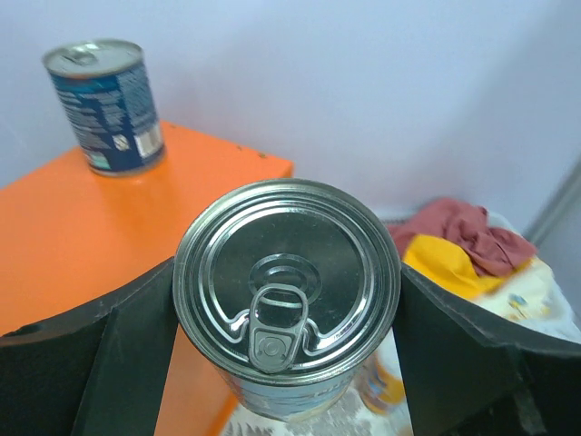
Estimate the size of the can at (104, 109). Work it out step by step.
Physical span ≈ 13.2 cm
Edge pixels: (89, 41), (120, 175)
Span in pixels = sqrt((120 - 89)^2 + (175 - 41)^2) = 138 px
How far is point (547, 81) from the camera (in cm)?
55.1
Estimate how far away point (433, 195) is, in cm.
69.5
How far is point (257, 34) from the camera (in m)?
0.451
